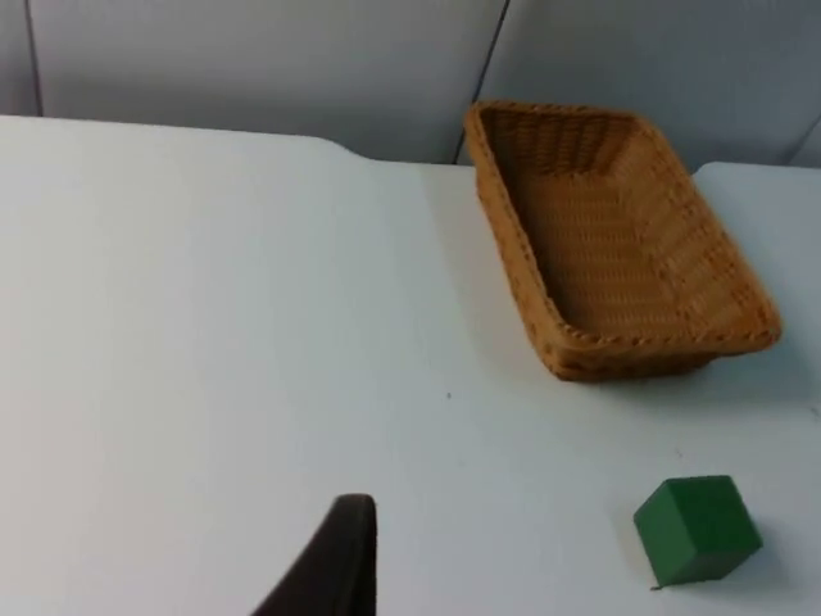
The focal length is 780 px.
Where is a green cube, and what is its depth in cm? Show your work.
Location: (695, 528)
Endpoints: (643, 546), (746, 511)
Apparent size = √((746 - 643)² + (546 - 511)²) = 109 px
Actual size ≈ 6.8 cm
Distance from the camera = focal length · actual size / apparent size = 780 · 6.8 / 109 = 48.7 cm
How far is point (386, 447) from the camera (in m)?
0.532
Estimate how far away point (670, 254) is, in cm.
71.0
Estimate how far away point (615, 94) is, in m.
0.821
